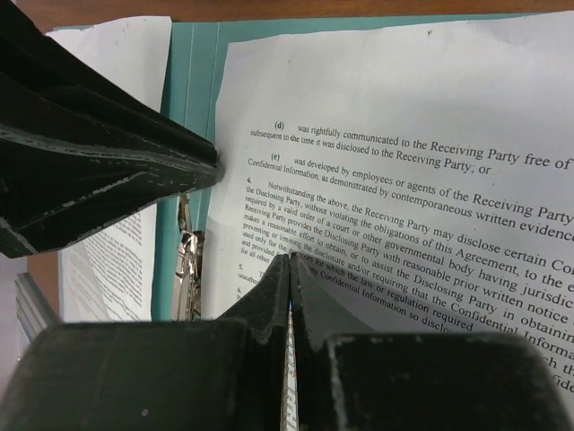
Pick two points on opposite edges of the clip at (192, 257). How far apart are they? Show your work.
Physical size ≈ 1.4 cm
Endpoints: (177, 257), (202, 258)
Size in pixels = √((202 - 177)² + (258 - 257)²) = 25 px
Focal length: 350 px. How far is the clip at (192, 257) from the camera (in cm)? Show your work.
Distance from the camera = focal length · physical size / size in pixels = 350 · 1.4 / 25 = 19.6 cm
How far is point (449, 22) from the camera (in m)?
0.102
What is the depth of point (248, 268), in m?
0.171
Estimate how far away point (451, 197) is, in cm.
10.7
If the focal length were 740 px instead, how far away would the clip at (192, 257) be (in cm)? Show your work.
Distance from the camera = focal length · physical size / size in pixels = 740 · 1.4 / 25 = 41.4 cm
